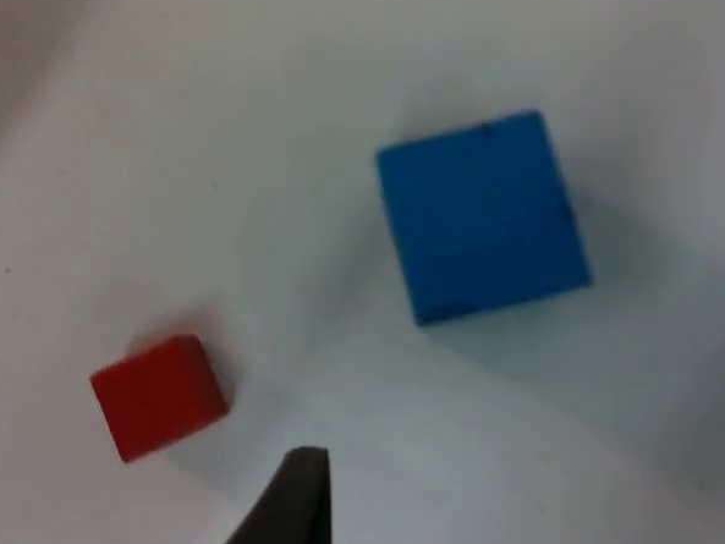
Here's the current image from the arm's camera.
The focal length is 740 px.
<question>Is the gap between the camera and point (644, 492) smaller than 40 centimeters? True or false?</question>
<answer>True</answer>
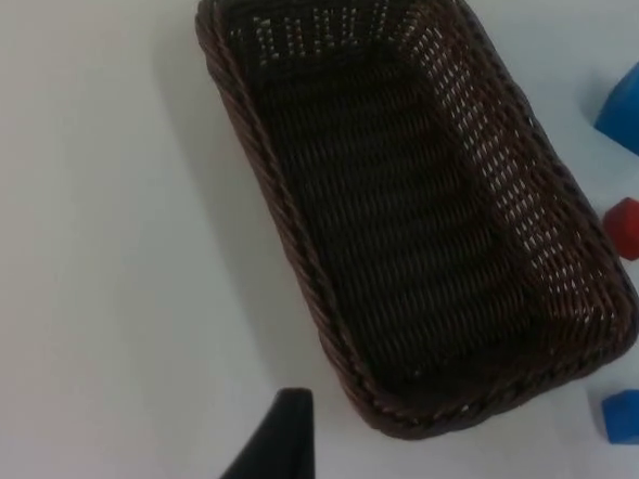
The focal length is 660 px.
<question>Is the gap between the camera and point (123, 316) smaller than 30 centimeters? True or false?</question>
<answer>False</answer>
